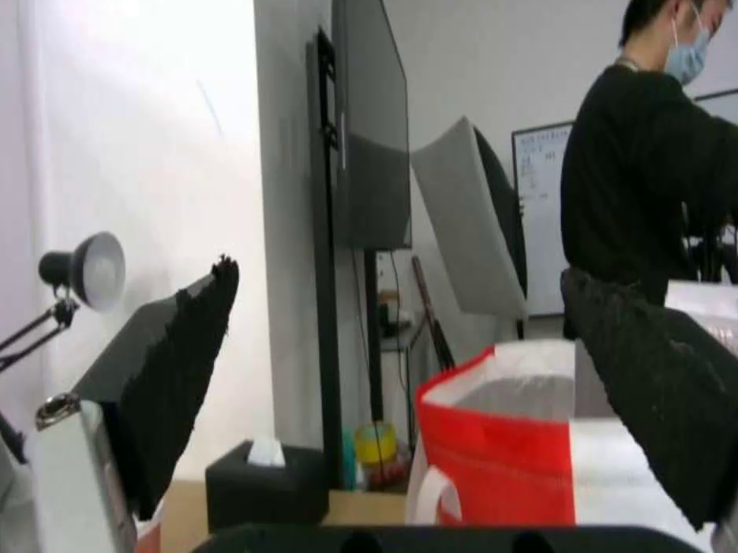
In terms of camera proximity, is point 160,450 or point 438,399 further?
point 438,399

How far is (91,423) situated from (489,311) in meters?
2.10

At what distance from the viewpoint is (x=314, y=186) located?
937 mm

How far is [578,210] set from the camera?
1.05 m

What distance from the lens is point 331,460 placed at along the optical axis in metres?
0.97

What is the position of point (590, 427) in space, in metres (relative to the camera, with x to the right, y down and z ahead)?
(0.131, 0.067, 0.226)

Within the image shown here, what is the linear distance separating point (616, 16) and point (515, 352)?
2.98 meters

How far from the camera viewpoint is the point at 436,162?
5.934 feet

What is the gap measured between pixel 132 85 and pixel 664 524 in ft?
3.80

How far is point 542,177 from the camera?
2.55 m

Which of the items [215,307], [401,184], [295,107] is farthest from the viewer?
[401,184]

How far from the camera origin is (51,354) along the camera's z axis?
3.390 ft

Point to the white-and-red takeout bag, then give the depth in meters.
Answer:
[531,456], 0.238 meters

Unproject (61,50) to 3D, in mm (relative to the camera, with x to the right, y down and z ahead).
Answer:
(-821, -452, 1006)

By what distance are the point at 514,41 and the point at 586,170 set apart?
2.10 m

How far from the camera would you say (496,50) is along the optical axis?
280.5 cm

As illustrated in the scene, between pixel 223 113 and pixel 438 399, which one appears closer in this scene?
pixel 438 399

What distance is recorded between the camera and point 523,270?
6.018 ft
